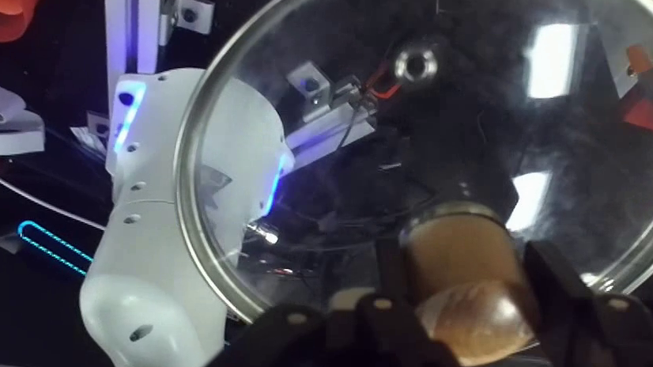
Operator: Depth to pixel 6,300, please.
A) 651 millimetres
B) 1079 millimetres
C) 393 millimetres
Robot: A
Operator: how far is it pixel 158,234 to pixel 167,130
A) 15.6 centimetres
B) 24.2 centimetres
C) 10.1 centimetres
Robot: C
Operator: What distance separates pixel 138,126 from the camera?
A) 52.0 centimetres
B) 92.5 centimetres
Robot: A
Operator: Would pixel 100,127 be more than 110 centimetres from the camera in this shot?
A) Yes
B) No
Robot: B
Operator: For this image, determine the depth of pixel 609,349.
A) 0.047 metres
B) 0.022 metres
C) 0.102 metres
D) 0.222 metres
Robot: C
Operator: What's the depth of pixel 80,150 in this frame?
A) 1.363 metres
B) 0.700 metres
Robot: B
